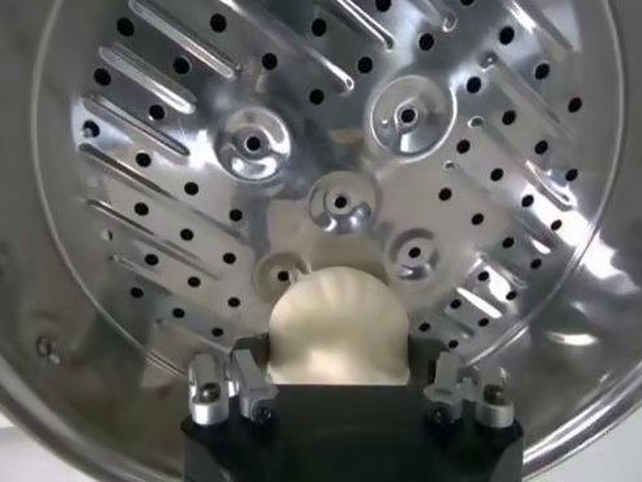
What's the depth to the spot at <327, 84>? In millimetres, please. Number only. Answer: 190
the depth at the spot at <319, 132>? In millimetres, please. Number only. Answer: 200
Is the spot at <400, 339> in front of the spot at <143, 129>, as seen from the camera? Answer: nope
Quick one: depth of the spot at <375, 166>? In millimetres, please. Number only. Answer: 209
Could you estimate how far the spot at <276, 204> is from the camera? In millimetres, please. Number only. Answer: 215
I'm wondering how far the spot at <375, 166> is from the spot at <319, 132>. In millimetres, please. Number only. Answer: 32
